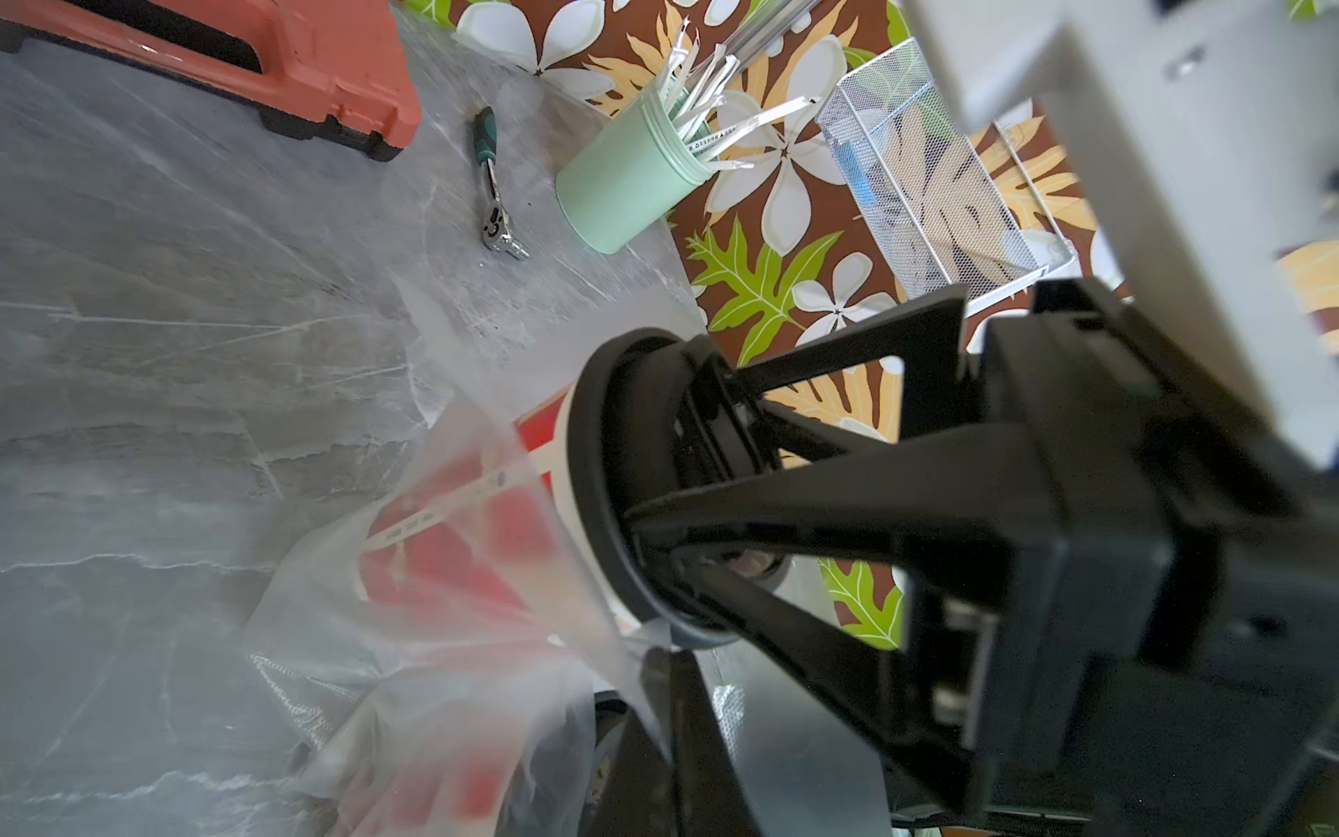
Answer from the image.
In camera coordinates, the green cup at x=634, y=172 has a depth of 48.1 cm.
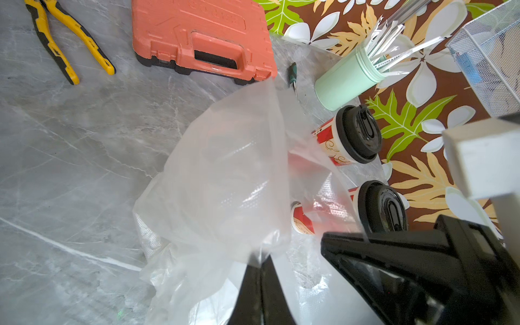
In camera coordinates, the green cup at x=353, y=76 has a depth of 45.7 cm.
